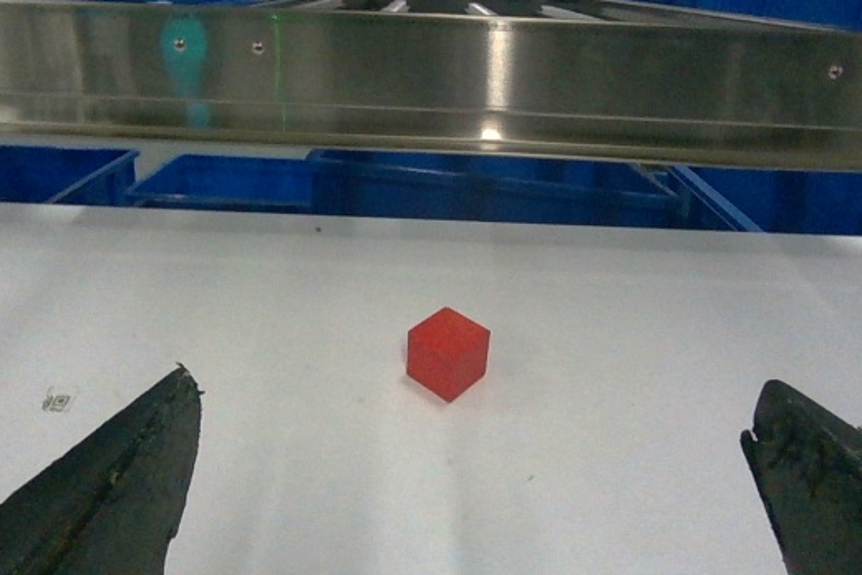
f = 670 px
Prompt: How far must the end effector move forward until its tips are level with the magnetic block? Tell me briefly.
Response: About 22 cm, forward only.

